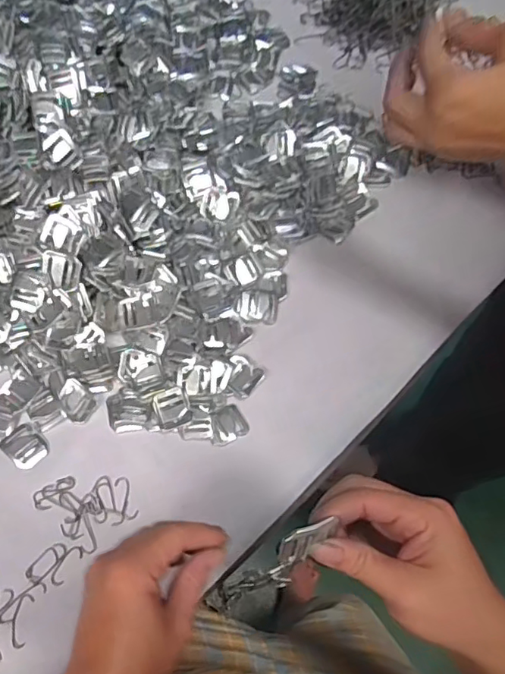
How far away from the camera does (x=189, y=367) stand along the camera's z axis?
0.48m

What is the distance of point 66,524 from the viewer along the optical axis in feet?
1.33

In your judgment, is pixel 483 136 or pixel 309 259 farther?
pixel 309 259

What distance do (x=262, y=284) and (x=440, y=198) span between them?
0.21m

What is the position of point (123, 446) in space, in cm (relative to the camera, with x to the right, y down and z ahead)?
(-10.9, 9.3, 44.6)

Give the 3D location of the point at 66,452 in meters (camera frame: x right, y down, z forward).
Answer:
(-0.156, 0.097, 0.436)

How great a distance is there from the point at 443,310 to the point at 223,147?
10.51 inches

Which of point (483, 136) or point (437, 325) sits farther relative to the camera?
point (437, 325)

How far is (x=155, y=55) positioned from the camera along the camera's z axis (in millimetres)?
646

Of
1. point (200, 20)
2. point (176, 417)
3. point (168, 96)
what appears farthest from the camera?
point (200, 20)

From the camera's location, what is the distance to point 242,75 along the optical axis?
0.67m

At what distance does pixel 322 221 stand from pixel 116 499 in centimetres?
33.5

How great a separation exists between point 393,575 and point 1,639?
0.28 m

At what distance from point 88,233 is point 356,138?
292 millimetres

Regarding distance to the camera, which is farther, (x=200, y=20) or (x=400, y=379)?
(x=200, y=20)

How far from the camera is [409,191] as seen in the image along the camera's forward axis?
0.63m

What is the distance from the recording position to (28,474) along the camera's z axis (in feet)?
1.38

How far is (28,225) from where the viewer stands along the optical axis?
49.2 cm

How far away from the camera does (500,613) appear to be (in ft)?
0.95

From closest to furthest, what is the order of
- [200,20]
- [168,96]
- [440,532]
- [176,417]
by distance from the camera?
[440,532] < [176,417] < [168,96] < [200,20]

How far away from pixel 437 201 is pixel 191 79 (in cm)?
28.4

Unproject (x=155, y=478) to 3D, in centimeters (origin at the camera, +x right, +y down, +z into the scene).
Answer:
(-8.0, 11.9, 43.9)

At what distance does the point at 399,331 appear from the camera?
0.55 meters
